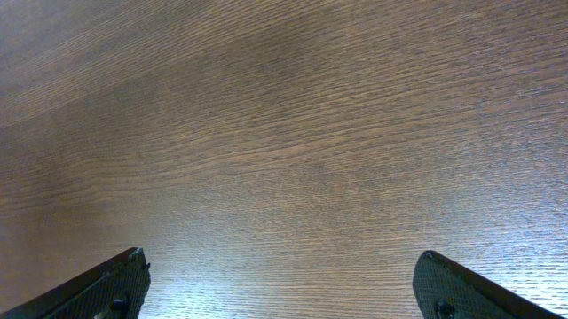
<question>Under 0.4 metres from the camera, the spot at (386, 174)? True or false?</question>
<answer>True.</answer>
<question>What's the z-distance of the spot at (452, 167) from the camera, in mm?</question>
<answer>Around 187 millimetres.</answer>
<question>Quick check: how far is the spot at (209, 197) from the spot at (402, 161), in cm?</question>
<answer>Around 16.0 centimetres.</answer>
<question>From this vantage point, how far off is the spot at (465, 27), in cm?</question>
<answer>Around 17.6 centimetres.</answer>
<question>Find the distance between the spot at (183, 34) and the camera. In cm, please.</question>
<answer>Around 24.6 centimetres.</answer>
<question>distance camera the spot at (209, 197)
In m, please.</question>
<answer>Around 0.254 metres.</answer>
